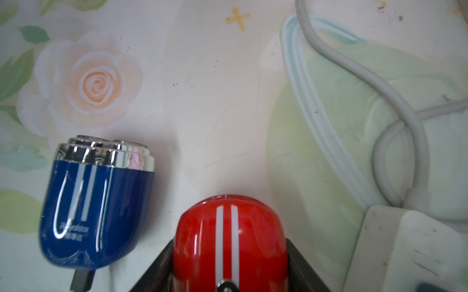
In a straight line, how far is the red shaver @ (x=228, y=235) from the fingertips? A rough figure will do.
3 centimeters
